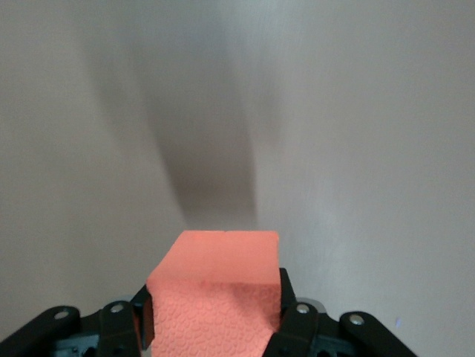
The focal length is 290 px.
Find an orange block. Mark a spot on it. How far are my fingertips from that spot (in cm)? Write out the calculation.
Where the fingertips would meet: at (221, 290), depth ≈ 16.4 cm
Orange block: at (215, 285), depth ≈ 12.0 cm
Ahead = object depth - fingertip depth = 12.0 - 16.4 = -4.4 cm
Right of the fingertips ≈ 0.0 cm
Down from the fingertips ≈ -1.9 cm
Distance = √(ahead² + right² + down²) = √((-4.4)² + 0.0² + (-1.9)²) = 4.8 cm
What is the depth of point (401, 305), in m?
0.26
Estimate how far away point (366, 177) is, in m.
0.24
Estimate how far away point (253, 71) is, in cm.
22.1
